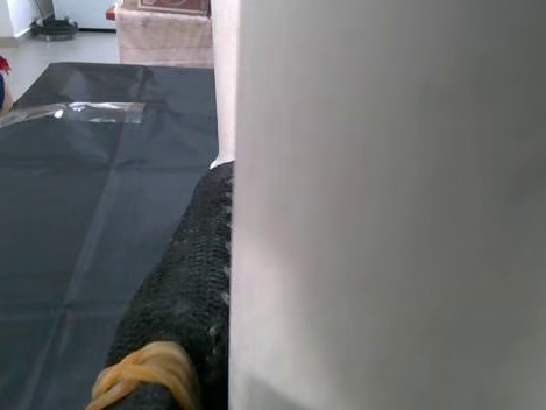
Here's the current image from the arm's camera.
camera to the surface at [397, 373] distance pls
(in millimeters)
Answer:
64 millimetres
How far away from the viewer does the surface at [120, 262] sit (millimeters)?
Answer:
379 millimetres
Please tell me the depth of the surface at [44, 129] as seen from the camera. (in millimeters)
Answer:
560 millimetres
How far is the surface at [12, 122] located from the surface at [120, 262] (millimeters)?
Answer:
311 millimetres
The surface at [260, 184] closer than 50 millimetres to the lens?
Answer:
no
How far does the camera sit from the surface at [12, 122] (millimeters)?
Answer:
574 millimetres
